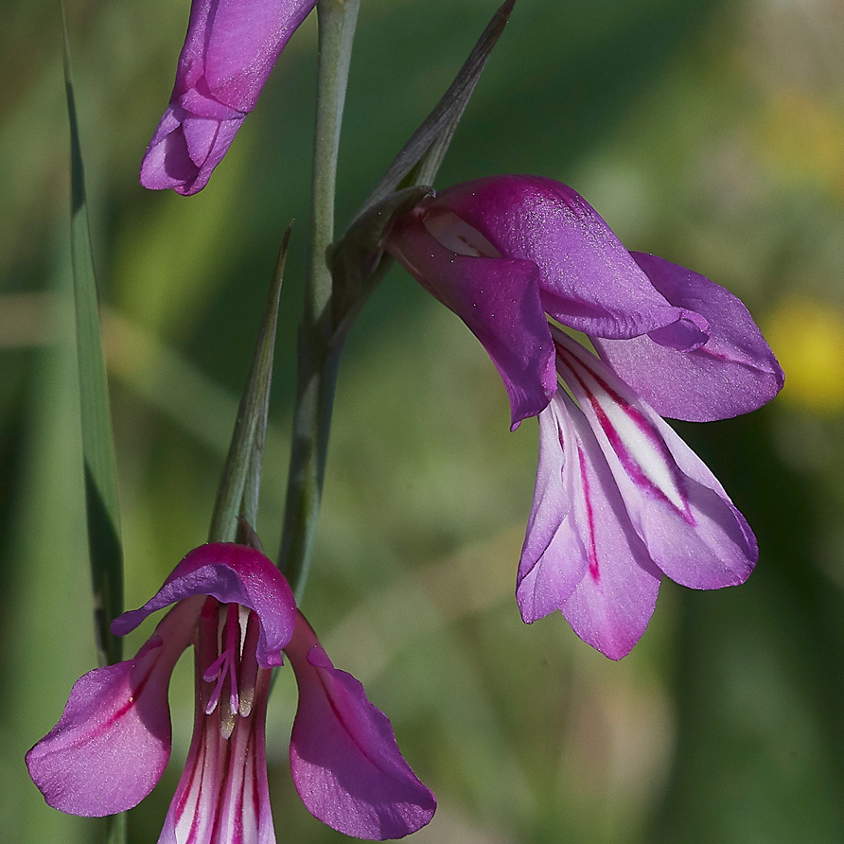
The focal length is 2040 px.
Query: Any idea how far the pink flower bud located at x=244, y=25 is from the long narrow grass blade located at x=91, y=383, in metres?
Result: 0.037 m
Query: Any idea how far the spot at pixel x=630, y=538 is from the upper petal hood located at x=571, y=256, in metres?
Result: 0.028 m
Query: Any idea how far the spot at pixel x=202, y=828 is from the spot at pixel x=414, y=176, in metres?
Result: 0.062 m
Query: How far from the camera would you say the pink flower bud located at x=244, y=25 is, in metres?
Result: 0.171 m
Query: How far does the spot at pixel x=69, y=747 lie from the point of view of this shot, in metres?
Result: 0.172 m
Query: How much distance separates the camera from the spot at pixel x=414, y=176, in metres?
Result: 0.186 m
